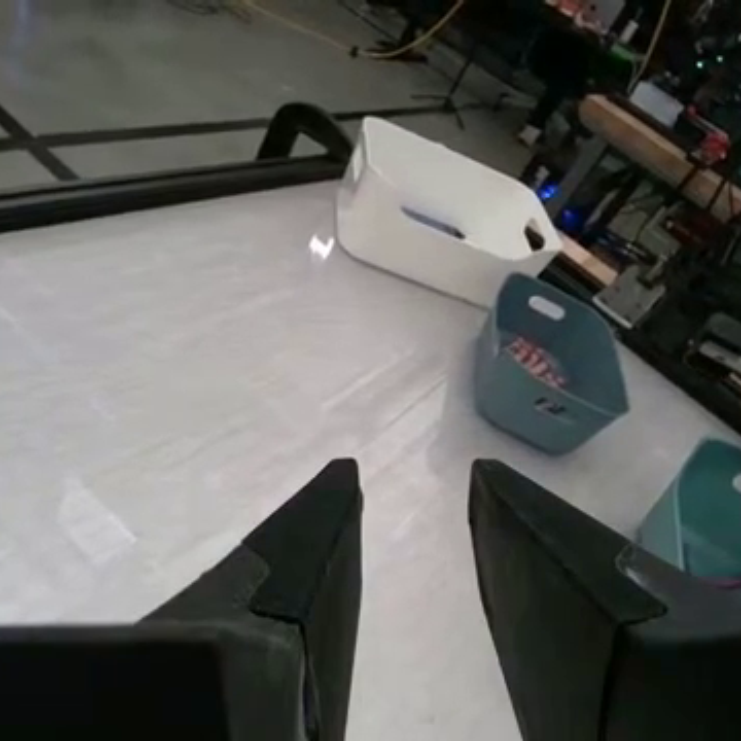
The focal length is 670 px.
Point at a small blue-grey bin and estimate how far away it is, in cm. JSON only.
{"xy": [546, 414], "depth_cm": 49.5}
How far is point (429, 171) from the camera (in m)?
0.716
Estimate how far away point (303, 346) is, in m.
0.485
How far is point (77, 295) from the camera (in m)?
0.419
